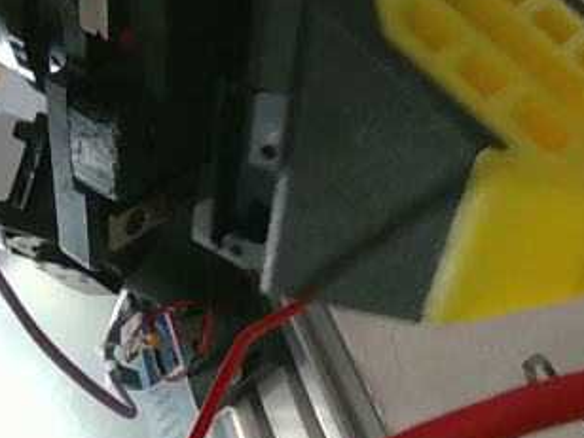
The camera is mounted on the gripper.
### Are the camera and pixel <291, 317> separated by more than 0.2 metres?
Yes.

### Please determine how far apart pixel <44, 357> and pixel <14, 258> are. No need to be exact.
The actual distance between pixel <44, 357> and pixel <14, 258> is close to 0.14 metres.

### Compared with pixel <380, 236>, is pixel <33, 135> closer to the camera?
No.

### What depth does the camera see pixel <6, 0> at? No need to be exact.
In camera coordinates, pixel <6, 0> has a depth of 0.16 metres.

